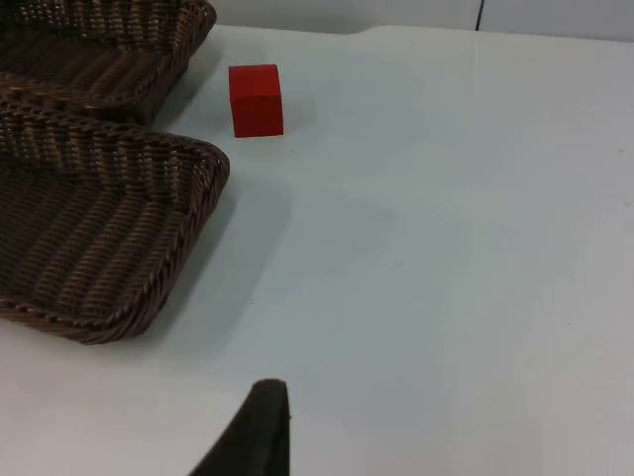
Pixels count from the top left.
How broad is the red cube near (257, 99)?
48 mm

What does the red cube near (257, 99) measure lengthwise?
68 mm

i need the depth for the red cube near (257, 99)
564 mm

